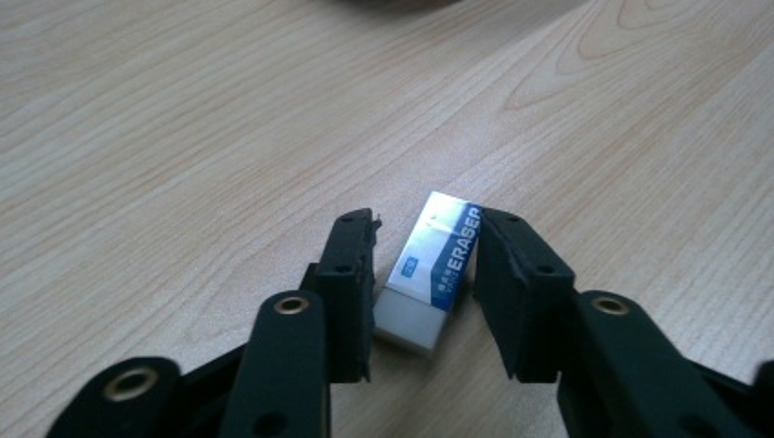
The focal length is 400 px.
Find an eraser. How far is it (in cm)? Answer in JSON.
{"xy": [415, 303], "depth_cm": 10.2}
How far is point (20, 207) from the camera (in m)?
0.131
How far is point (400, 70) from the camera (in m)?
0.162
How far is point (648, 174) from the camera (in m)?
0.130
